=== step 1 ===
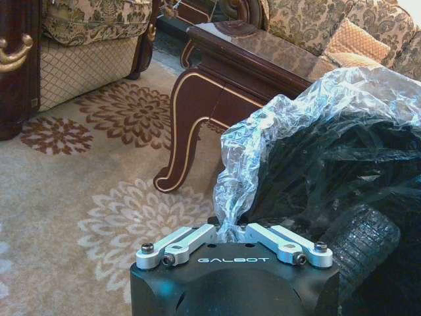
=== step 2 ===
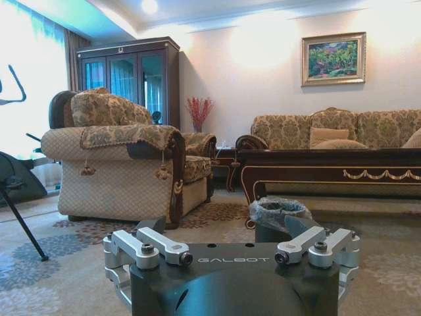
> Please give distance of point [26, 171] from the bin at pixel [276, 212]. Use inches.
100 inches
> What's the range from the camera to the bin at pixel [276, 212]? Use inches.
41 inches
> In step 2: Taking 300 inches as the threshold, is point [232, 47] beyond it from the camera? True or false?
false
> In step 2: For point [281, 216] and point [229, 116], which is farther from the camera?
point [229, 116]
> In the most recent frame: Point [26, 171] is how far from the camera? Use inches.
99 inches
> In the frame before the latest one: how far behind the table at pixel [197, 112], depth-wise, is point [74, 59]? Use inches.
8 inches
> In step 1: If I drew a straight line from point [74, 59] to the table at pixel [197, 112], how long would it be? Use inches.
21 inches
